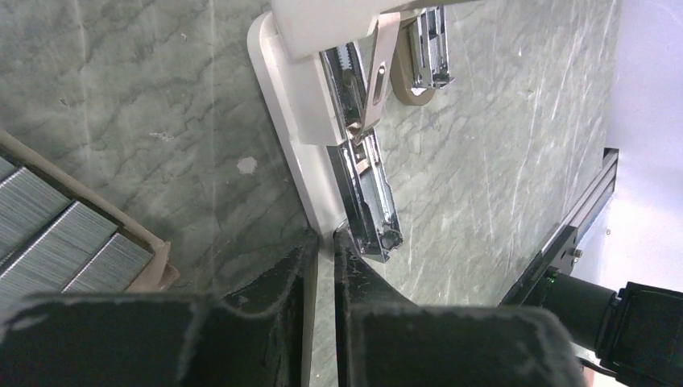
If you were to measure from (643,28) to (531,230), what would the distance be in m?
0.318

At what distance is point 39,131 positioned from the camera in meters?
0.087

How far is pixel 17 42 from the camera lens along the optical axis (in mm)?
81

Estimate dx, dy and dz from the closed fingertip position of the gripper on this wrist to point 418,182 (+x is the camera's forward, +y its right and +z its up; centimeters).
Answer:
(4.8, 5.0, 2.5)

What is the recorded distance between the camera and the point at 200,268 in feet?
0.402

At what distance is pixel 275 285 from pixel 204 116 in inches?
2.43

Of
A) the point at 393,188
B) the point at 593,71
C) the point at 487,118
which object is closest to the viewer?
the point at 393,188

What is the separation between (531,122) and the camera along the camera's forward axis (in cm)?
28.5

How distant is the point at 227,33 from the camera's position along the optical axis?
0.112 meters

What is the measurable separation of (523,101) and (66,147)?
0.285 meters

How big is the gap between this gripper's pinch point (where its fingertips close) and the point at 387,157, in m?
0.055

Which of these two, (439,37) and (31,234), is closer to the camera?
(31,234)

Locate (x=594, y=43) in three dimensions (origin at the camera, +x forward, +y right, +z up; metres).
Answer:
(0.349, 0.258, 0.154)

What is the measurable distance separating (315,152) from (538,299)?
32.3cm

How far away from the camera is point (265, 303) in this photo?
0.074 m

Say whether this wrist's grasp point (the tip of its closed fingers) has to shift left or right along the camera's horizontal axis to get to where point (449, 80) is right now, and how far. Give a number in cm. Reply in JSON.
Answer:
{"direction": "right", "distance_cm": 5.8}

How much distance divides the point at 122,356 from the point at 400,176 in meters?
0.166

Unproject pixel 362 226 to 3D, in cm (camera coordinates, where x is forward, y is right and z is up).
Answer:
(13.2, 0.8, -1.2)

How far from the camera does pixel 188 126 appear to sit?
0.363 ft

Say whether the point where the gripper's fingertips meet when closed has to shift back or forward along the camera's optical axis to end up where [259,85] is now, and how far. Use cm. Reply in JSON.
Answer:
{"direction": "back", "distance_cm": 2.6}

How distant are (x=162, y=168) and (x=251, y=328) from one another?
0.274ft

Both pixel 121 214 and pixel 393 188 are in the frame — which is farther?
pixel 393 188

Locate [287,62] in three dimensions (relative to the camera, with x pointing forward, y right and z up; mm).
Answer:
(107, -16, 41)

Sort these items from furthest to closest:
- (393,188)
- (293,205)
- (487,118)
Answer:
(487,118), (393,188), (293,205)

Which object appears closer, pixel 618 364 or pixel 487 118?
pixel 487 118

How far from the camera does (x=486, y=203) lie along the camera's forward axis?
26.0 cm

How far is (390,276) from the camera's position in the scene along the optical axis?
0.198 metres
